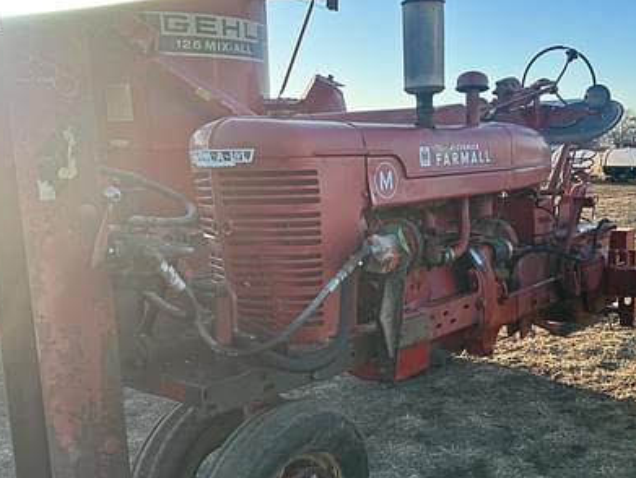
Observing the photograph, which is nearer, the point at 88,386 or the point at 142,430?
the point at 88,386

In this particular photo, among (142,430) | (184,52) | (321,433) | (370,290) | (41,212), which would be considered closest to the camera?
(41,212)

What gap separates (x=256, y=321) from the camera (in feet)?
8.25

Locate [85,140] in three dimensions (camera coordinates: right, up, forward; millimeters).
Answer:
(-578, 245, 1964)

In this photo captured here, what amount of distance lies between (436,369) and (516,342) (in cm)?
95

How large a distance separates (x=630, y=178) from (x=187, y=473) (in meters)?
22.2

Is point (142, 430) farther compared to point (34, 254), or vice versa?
point (142, 430)

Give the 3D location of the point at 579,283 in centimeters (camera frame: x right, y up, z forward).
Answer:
(138, -23, 383)

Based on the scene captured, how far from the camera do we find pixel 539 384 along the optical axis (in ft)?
14.3

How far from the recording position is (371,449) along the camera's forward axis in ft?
11.9

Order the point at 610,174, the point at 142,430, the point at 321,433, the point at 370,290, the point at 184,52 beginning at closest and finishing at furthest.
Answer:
1. the point at 321,433
2. the point at 370,290
3. the point at 142,430
4. the point at 184,52
5. the point at 610,174

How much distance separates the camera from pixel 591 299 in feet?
13.2

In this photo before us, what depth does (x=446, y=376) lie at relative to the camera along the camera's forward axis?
4.59m

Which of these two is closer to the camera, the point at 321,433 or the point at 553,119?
the point at 321,433

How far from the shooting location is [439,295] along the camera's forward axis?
316cm

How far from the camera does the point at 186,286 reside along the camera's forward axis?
218 centimetres

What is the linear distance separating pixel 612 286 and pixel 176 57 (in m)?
2.99

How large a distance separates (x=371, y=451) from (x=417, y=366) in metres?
0.82

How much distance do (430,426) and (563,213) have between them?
1407mm

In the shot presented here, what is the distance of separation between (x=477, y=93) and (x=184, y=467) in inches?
78.6

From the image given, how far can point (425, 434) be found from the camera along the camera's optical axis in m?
3.73

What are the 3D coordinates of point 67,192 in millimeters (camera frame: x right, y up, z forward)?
(-616, 113, 1939)

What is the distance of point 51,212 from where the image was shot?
1916 millimetres
